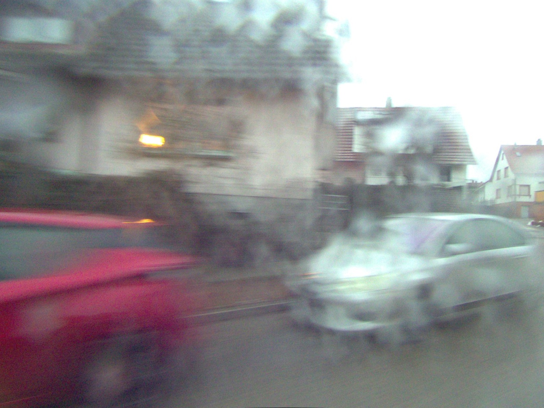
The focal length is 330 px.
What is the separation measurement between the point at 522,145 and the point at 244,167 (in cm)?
5189

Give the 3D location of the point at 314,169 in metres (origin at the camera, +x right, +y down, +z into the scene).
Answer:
(1.01, -0.79, 7.88)

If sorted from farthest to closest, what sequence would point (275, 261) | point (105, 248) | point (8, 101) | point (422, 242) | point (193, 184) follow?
point (8, 101)
point (193, 184)
point (275, 261)
point (422, 242)
point (105, 248)

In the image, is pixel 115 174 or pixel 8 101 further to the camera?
pixel 8 101

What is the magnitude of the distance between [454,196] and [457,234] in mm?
7077

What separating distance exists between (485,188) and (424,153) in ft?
183

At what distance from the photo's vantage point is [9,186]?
491 cm

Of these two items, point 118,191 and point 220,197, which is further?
point 220,197

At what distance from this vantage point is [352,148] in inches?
922

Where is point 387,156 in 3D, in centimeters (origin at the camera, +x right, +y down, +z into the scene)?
(441, -173, 1263)

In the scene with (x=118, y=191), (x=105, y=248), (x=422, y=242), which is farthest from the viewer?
(x=118, y=191)

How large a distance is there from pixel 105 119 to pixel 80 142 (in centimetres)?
84

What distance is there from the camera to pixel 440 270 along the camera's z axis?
3.95m

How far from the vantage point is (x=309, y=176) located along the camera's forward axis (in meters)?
7.82

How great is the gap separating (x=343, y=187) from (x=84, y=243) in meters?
13.5

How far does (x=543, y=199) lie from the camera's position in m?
26.9

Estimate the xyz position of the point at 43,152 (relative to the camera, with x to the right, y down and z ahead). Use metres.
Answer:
(-5.58, -1.20, 8.46)

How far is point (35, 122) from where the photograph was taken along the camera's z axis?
24.6 feet

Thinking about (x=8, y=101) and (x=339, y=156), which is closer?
(x=8, y=101)

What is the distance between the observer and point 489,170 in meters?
49.3

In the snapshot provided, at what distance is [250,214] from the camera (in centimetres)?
792

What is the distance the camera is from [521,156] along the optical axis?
44.3 metres

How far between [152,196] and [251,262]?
7.21 feet
